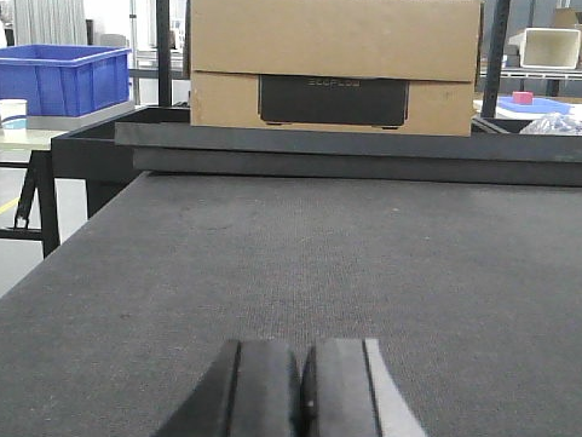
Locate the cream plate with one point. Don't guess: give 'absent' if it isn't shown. absent
Can the camera see the blue bin right now? Yep
What's the range from the camera to the paper cup? No need to be exact. Don't guess: give 'absent' if it isn't shown. 1367 mm
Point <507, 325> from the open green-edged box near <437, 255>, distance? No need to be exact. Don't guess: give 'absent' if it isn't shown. absent
Is the camera more than 2000 mm away from the large cardboard box near <335, 61>? Don't guess: give 'absent' if it isn't shown. Nope
